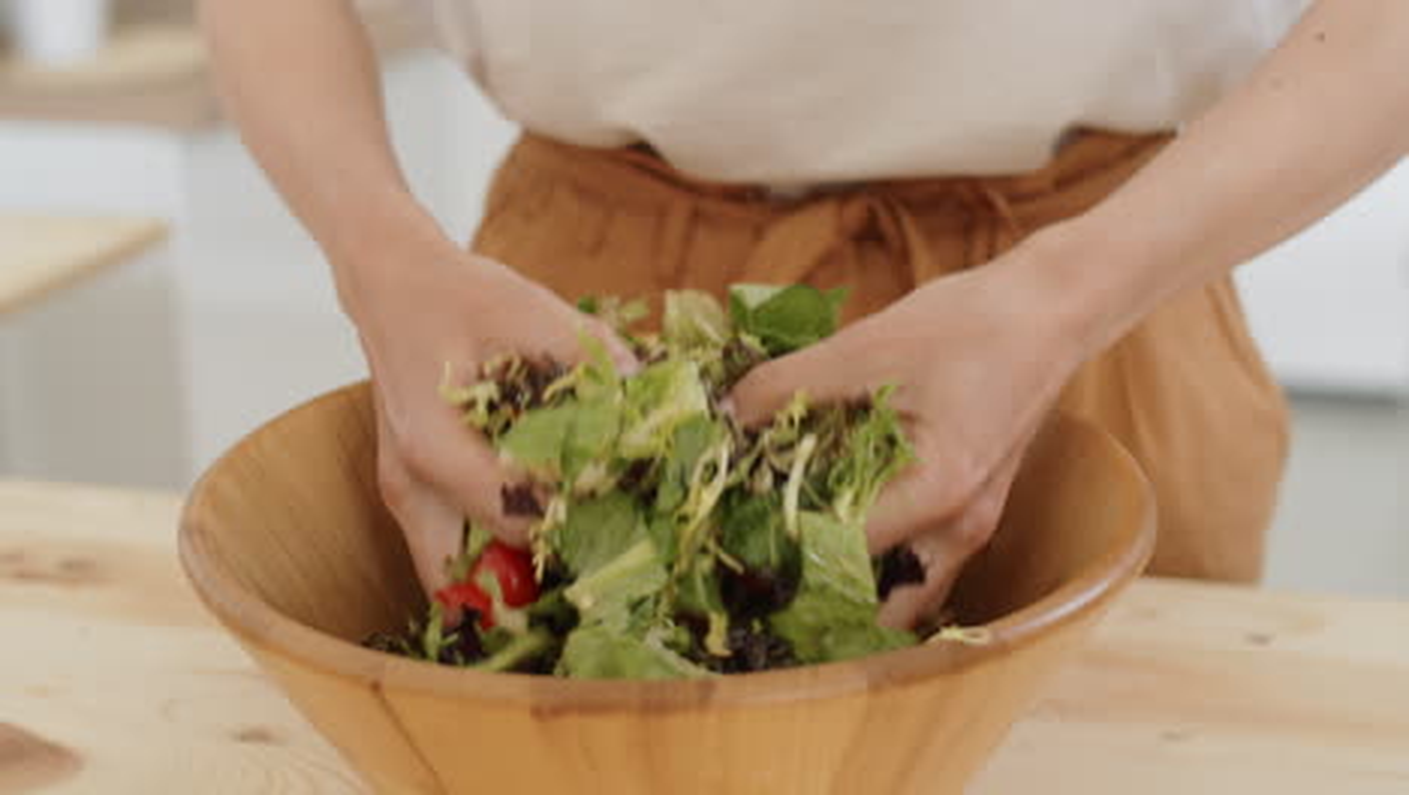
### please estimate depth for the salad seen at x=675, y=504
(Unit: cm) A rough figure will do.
94 cm

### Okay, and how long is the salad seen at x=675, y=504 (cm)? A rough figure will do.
20 cm

